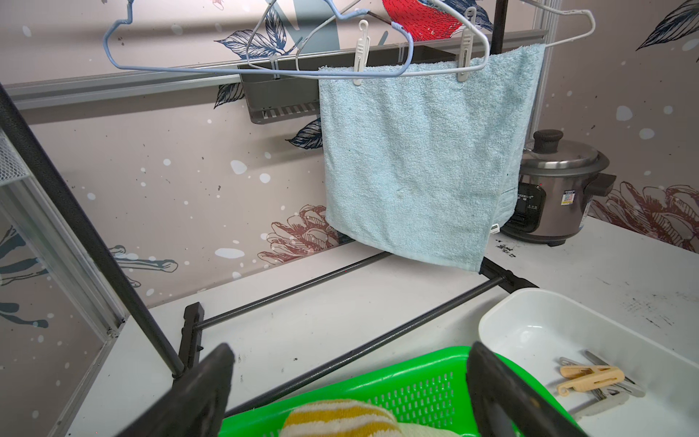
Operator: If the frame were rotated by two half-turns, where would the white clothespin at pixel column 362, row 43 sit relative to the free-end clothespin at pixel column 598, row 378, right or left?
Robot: Left
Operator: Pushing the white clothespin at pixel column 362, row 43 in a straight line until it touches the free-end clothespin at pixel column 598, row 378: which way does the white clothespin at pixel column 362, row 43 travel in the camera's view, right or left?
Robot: Right
